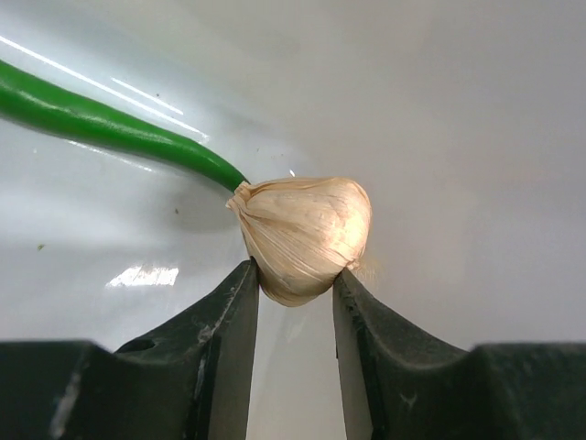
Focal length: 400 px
**Question:** How much larger is the depth of the point at column 450, row 269 than that of the long green stem at column 75, row 115? Give it in cm. Digits only.
**Answer:** 2.4

**Question:** Roughly how far is the long green stem at column 75, row 115 from the beige bulb at column 309, row 234 in the actual scene? Give it in cm. Digits only.
**Answer:** 8.6

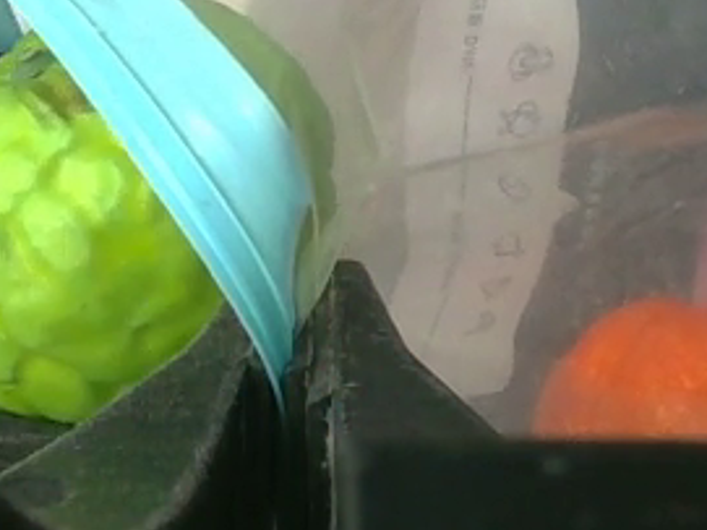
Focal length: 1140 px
**Question:** Roughly how far is the zipper strip at column 139, row 103 from the point at column 82, row 358 in the actual scene? Give it in cm. Digits only.
**Answer:** 6.4

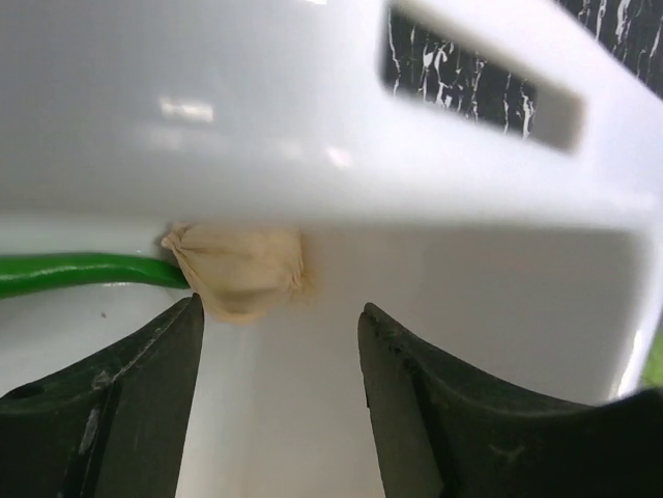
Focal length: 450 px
**Question:** Roughly how far is the beige bulb at column 236, row 272 from the green stalk at column 8, row 278 in the actual scene? Give it in cm. Digits only.
**Answer:** 7.2

